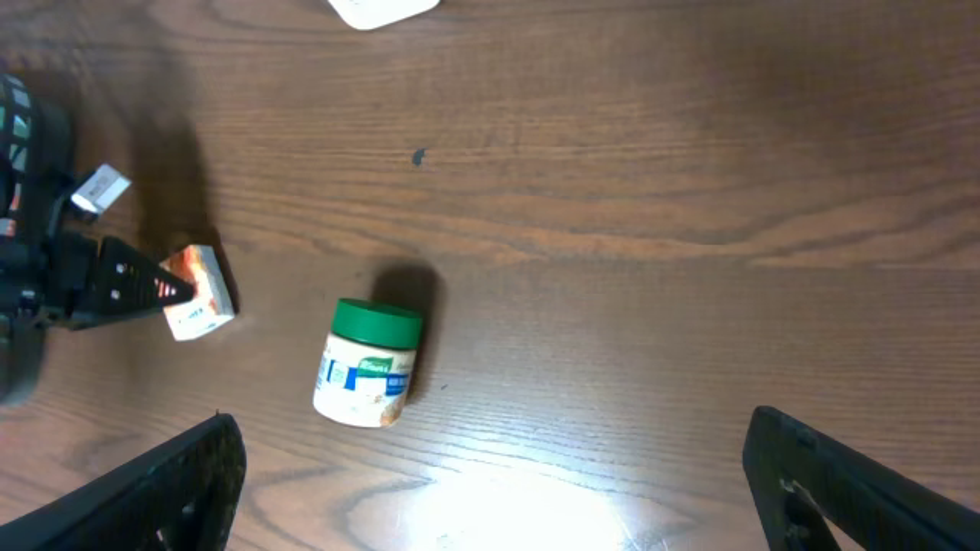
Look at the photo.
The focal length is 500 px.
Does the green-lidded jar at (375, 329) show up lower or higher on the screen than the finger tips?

higher

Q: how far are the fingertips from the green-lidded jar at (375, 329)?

0.266 meters

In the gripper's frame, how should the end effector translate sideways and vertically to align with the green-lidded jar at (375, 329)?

left 0.078 meters, then down 0.110 meters

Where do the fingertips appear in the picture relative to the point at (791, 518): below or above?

above

